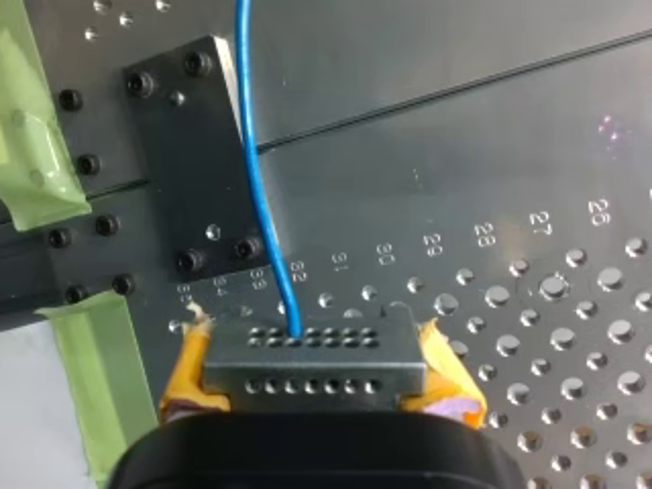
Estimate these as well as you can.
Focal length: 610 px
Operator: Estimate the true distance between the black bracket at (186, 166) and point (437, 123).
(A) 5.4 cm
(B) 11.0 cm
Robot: (B) 11.0 cm
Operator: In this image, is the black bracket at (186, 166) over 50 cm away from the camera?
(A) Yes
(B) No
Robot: (B) No
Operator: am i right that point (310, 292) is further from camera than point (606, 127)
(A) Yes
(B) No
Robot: (A) Yes
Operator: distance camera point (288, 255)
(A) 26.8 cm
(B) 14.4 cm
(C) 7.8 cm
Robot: (A) 26.8 cm
